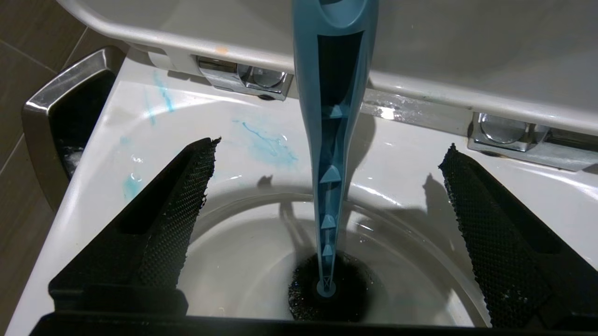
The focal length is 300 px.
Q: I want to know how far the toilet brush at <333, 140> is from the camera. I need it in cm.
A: approximately 13.1 centimetres
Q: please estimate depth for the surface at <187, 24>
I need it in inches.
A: approximately 6.4 inches
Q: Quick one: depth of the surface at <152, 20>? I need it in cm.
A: approximately 17.1 centimetres
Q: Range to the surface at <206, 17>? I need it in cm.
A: approximately 15.3 centimetres
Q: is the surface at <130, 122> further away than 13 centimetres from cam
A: yes
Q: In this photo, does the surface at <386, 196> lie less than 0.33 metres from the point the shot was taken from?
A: yes
